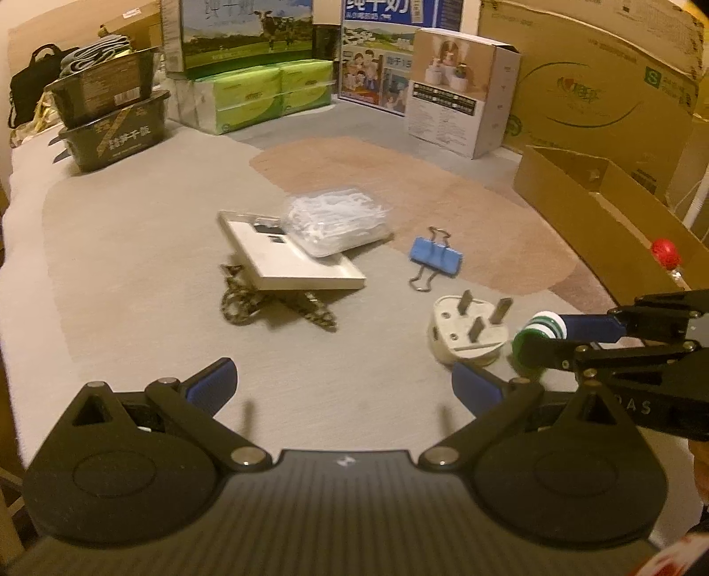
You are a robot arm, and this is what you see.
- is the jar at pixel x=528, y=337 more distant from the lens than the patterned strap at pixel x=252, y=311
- no
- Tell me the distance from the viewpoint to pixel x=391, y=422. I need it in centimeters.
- 17.1 centimeters
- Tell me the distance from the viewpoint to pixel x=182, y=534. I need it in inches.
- 1.4 inches
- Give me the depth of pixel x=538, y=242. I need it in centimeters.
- 30.4 centimeters
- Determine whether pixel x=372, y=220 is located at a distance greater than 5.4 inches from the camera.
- yes
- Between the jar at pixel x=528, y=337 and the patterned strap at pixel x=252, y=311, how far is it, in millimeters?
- 179 millimeters
